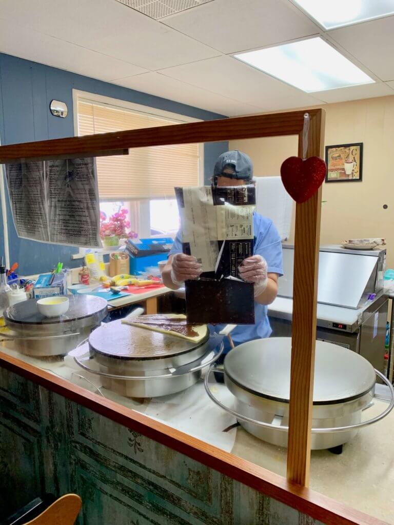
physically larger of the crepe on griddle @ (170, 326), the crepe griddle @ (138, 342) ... the crepe griddle
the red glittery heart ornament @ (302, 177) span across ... 0.11 meters
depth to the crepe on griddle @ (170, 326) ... 1.93 meters
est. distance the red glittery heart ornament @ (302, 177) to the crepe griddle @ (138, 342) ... 0.82 meters
